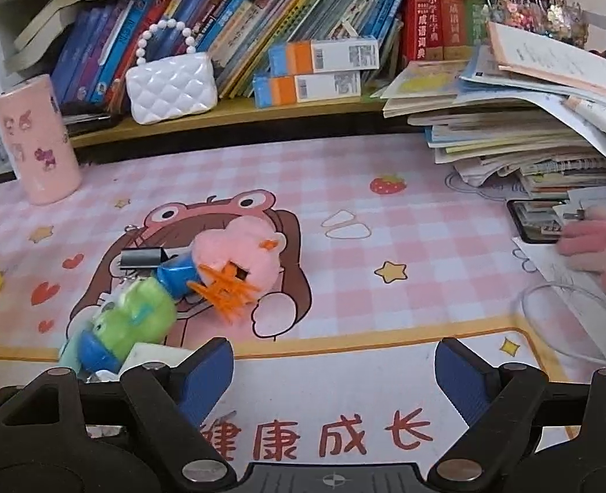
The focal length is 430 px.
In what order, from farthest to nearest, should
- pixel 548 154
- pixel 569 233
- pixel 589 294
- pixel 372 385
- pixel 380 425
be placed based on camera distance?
1. pixel 548 154
2. pixel 569 233
3. pixel 589 294
4. pixel 372 385
5. pixel 380 425

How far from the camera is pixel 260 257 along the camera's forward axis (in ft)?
0.97

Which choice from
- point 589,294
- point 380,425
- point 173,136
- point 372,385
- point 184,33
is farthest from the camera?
point 173,136

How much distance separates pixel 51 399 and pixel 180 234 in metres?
0.34

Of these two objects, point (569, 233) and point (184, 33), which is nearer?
point (569, 233)

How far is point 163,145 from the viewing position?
0.62m

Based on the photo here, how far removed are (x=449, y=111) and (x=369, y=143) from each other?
14.1 centimetres

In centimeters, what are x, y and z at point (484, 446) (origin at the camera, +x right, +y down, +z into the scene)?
(2.9, 3.3, 6.0)

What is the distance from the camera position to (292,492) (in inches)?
2.09

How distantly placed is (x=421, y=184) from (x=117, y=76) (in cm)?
48.5

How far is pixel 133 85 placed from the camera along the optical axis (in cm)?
53.7

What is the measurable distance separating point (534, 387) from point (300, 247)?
29.5 centimetres

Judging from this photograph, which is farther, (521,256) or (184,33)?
(184,33)

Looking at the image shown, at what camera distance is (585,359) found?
0.757 feet

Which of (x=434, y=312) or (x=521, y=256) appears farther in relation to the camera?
(x=521, y=256)

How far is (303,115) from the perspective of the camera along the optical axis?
559mm

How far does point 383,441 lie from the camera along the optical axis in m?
0.22

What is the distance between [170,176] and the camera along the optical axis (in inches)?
20.36

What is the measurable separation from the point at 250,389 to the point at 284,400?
0.02 metres

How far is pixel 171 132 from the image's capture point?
0.61 meters

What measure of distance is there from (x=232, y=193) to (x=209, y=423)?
0.898 feet

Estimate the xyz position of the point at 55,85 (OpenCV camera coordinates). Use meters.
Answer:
(-0.420, -0.265, 0.605)

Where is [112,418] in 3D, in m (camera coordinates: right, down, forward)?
(-0.041, 0.036, 0.081)
